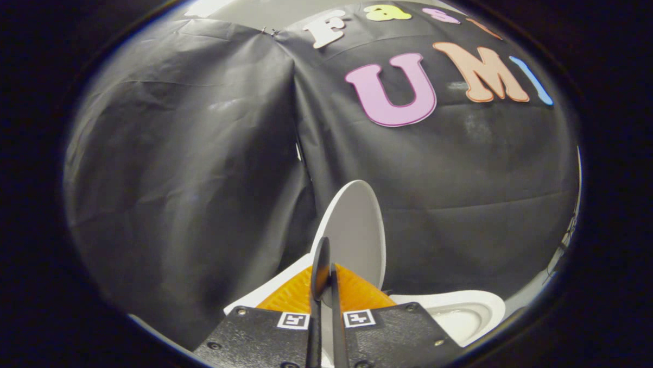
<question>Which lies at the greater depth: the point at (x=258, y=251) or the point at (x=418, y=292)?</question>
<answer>Farther: the point at (x=418, y=292)</answer>
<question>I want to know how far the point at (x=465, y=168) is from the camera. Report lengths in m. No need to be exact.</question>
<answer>0.38 m.</answer>
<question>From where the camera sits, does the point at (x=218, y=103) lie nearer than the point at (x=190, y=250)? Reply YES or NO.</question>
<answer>NO</answer>
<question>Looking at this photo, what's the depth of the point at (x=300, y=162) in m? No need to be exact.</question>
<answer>Approximately 0.57 m.</answer>
